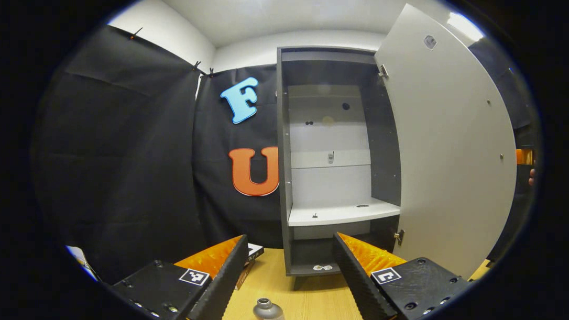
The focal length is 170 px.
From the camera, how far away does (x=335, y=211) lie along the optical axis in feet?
1.537

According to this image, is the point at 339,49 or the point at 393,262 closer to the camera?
the point at 393,262

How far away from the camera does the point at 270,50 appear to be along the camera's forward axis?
1.290m

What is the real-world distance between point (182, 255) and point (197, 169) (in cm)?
57.8

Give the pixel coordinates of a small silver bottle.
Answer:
[269, 313]

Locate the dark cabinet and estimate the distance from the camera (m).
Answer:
[334, 130], 0.672 m

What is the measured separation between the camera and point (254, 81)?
3.325ft

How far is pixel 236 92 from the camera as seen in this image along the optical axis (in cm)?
100.2

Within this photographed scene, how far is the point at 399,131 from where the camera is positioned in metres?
0.391

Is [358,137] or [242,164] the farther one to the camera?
[242,164]

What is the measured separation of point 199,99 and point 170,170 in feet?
1.928

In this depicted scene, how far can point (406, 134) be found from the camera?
35.9 cm

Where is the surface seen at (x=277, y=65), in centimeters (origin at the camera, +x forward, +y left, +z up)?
(44.9, 2.5, 33.8)

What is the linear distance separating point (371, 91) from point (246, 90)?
2.548ft

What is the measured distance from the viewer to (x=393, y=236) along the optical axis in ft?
1.275

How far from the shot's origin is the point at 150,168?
63.8cm

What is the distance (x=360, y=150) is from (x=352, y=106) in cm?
23.3

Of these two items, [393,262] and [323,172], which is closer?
[393,262]

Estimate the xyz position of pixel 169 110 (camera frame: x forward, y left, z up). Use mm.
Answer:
(757, 661, 325)
